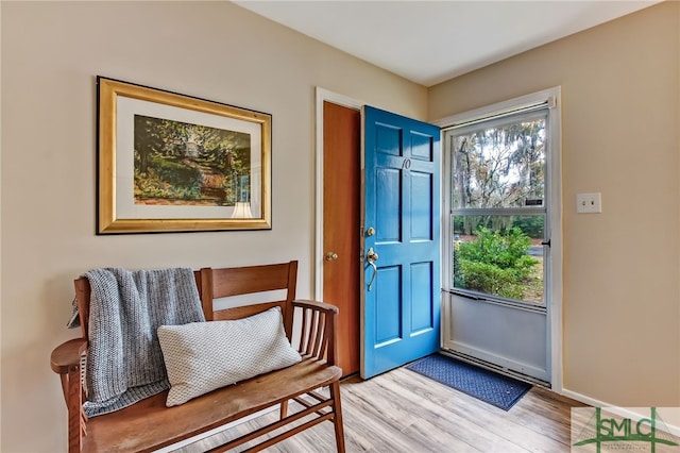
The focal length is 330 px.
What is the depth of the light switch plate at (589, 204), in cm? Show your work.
Opposite edges: (576, 202), (601, 202)
Physical span ~ 15.2 cm
Apparent span = 601 - 576 = 25 px
Distance = focal length * physical span / apparent span = 330 * 15.2 / 25 = 200.6 cm
